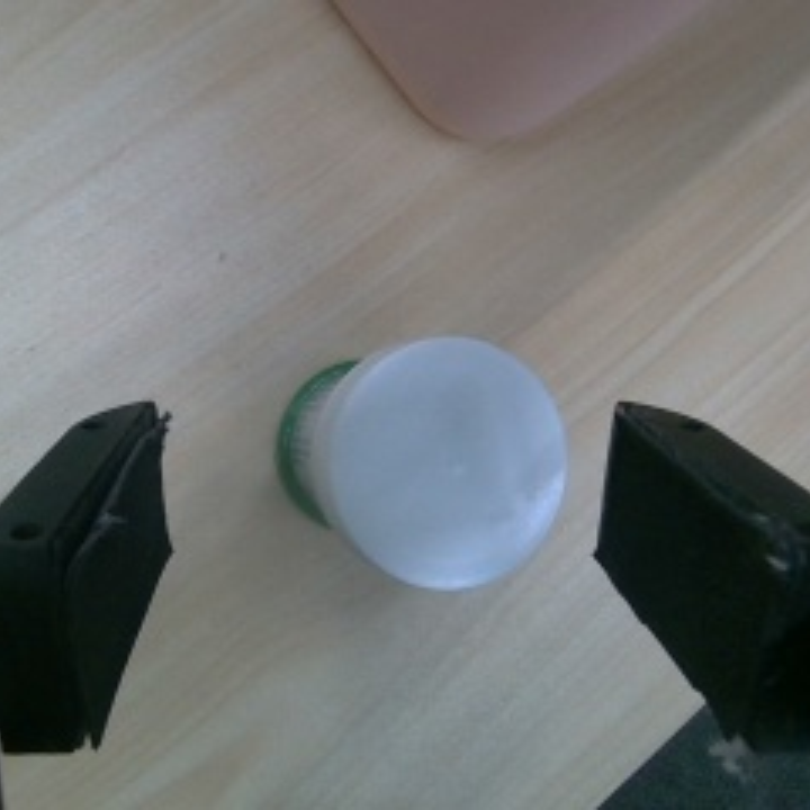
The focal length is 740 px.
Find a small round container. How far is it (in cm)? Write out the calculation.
Pixel: (420, 430)
Edge pixels: (358, 547), (506, 354)
Apparent span = √((506 − 358)² + (547 − 354)²) = 243 px
Physical span ≈ 3.9 cm
Depth = focal length × physical span / apparent span = 740 × 3.9 / 243 = 11.9 cm
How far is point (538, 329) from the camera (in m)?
0.179
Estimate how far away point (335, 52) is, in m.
0.168
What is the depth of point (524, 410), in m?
0.119
